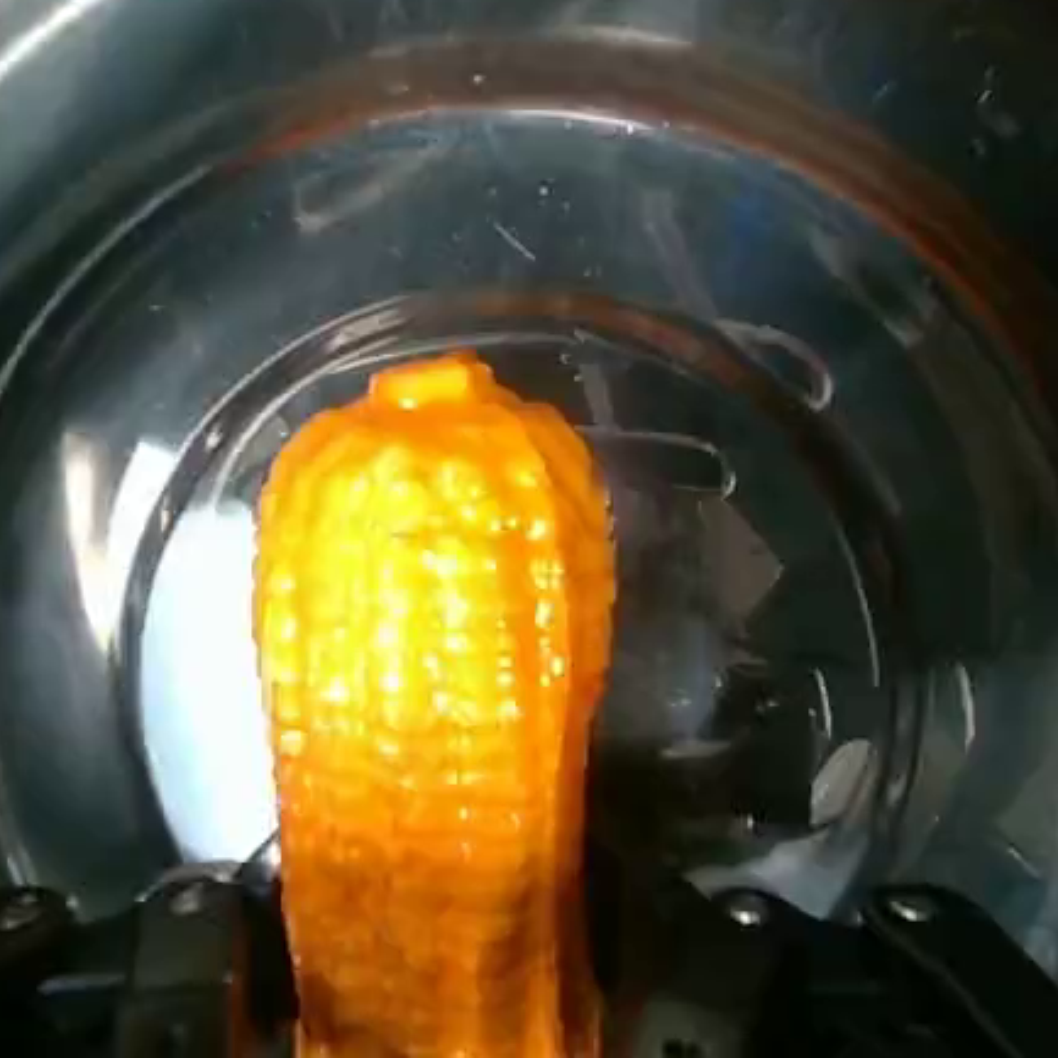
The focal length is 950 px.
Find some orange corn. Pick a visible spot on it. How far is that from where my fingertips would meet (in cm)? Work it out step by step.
Where the fingertips would meet: pixel (467, 807), depth ≈ 15.6 cm
Orange corn: pixel (436, 550), depth ≈ 10.0 cm
Ahead = object depth − fingertip depth = 10.0 − 15.6 = -5.6 cm
Right of the fingertips ≈ 0.0 cm
Down from the fingertips ≈ -4.7 cm
Total distance = √(ahead² + right² + down²) = √((-5.6)² + 0.0² + (-4.7)²) = 7.3 cm
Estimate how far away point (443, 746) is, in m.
0.101
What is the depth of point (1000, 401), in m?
0.146
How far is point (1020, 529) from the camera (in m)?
0.148
